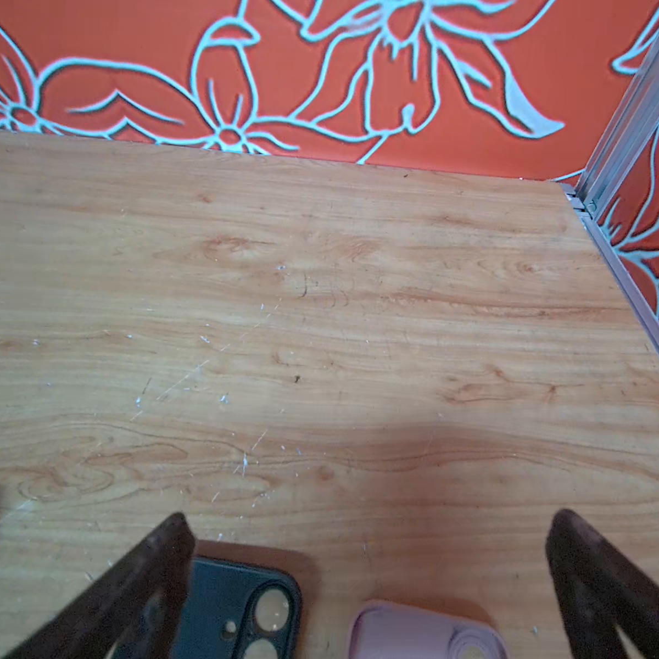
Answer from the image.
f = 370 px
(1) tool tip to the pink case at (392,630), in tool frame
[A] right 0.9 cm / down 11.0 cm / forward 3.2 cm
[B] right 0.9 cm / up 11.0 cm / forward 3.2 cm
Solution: [A]
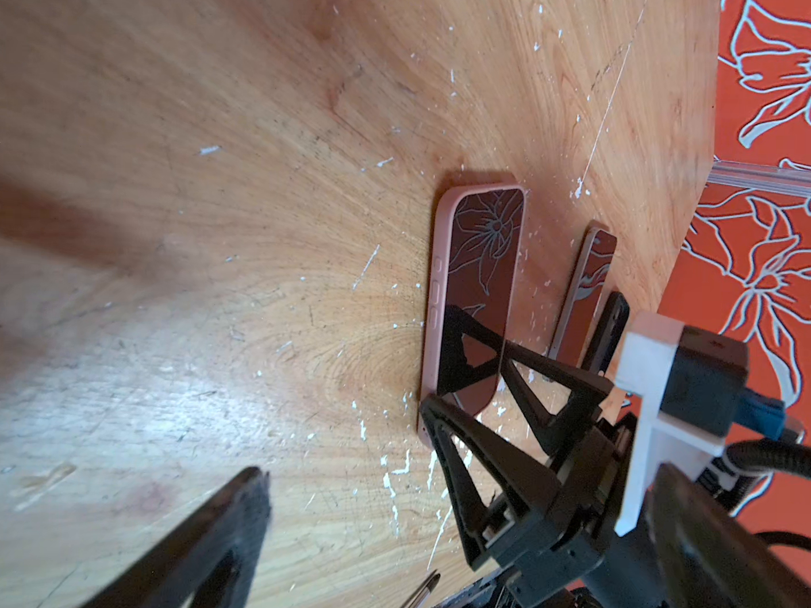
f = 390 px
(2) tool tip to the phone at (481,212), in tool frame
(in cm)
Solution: right 1.7 cm / up 1.7 cm / forward 14.0 cm
